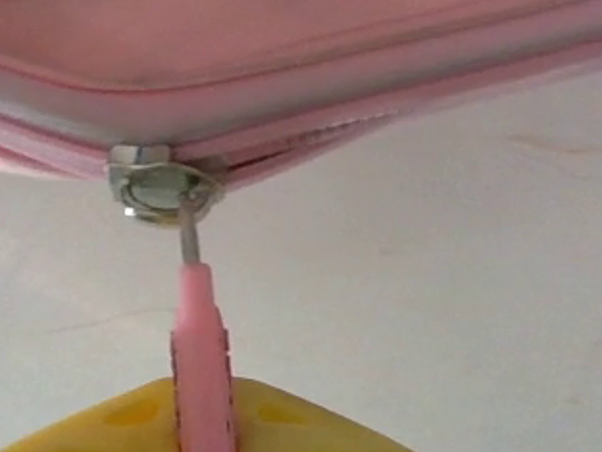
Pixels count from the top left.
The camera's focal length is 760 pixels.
By my estimate, the point at (250, 245) is 18.1cm from the camera.
By my estimate, the point at (10, 420) is 19.7cm from the camera.
By my estimate, the point at (527, 141) is 16.9cm from the camera.
By my estimate, the point at (456, 208) is 17.4cm from the camera.
By my estimate, the point at (581, 243) is 17.2cm from the camera.
By my estimate, the point at (564, 316) is 17.5cm from the camera.
The point at (406, 279) lies at roughly 17.8cm from the camera.
